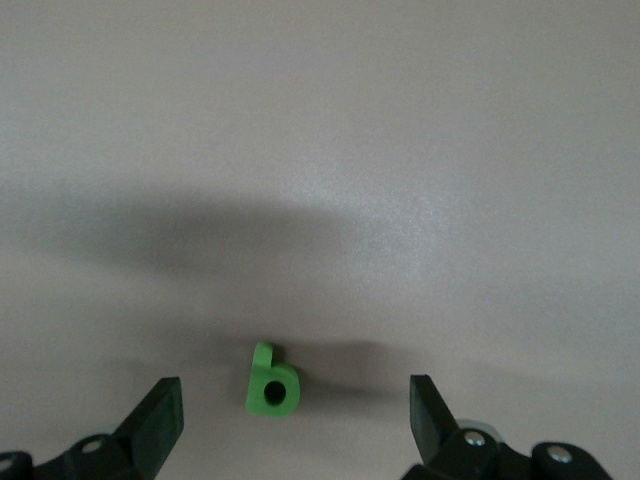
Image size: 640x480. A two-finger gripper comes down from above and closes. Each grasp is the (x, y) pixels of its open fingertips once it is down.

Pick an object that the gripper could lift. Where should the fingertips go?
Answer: [[227, 372], [323, 381]]

